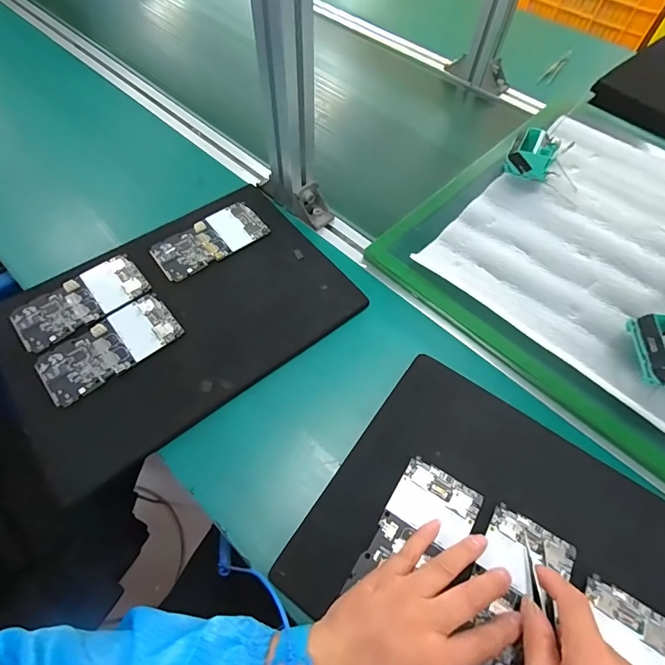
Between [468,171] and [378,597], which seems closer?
[378,597]

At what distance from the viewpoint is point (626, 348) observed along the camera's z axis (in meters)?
0.410

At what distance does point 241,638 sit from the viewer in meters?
0.265

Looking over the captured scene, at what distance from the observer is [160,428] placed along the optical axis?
36.6cm

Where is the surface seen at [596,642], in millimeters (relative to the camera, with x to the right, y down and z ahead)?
(155, 183, 233)

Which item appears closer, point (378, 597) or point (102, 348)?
point (378, 597)

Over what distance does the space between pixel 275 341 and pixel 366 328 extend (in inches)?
4.15

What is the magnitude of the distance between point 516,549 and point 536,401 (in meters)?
0.148

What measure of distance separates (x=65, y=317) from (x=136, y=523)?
286mm

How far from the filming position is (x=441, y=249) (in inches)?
18.66

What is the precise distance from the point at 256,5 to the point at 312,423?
40.2cm

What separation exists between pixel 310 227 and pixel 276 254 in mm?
73

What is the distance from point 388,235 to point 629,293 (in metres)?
0.281

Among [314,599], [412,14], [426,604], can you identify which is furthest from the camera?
[412,14]

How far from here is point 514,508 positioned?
339 mm

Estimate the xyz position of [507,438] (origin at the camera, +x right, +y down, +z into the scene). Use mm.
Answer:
(167, 102, 377)

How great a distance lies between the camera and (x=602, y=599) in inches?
12.01

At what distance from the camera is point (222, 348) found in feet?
1.311

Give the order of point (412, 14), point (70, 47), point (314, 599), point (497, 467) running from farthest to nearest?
point (412, 14) → point (70, 47) → point (497, 467) → point (314, 599)

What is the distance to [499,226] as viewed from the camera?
49.6cm

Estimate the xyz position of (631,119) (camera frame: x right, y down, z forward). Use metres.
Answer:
(0.493, -0.352, 0.656)

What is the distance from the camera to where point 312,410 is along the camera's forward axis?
17.55 inches

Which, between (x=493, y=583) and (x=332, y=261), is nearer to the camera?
(x=493, y=583)
